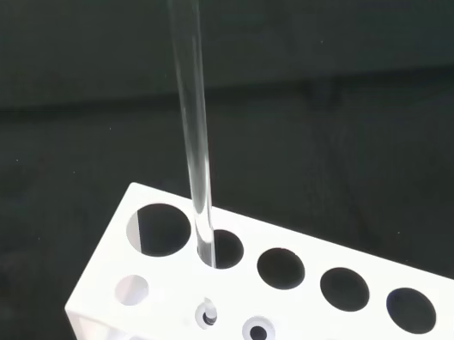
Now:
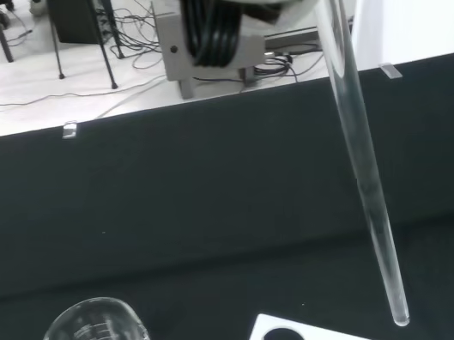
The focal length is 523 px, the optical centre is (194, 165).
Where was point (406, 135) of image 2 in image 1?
out of view
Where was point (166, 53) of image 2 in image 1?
out of view
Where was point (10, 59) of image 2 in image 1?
out of view
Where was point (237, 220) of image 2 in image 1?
[130, 56]
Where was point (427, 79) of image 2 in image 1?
out of view
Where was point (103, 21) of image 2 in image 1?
out of view
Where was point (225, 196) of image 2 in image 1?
[118, 24]
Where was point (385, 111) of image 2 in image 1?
out of view
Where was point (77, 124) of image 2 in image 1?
out of view
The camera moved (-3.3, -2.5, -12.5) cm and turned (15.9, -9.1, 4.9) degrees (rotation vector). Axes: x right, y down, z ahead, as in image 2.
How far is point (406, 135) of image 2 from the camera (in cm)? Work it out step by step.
Same point in image 1: out of view, so can't triangulate
Estimated depth ≈ 67.4 cm
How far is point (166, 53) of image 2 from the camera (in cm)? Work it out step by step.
Same point in image 1: out of view, so can't triangulate
Estimated depth ≈ 220.9 cm
